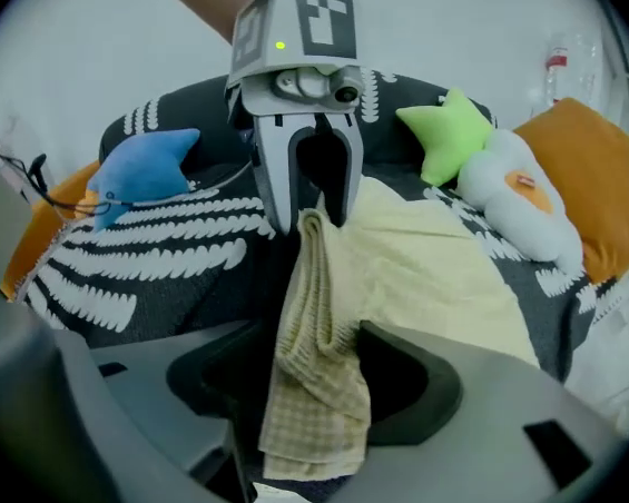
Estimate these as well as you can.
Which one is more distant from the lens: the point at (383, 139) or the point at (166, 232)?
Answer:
The more distant is the point at (383, 139).
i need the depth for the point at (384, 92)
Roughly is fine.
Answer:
33 cm, roughly.
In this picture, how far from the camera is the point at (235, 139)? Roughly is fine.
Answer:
The depth is 37 cm.
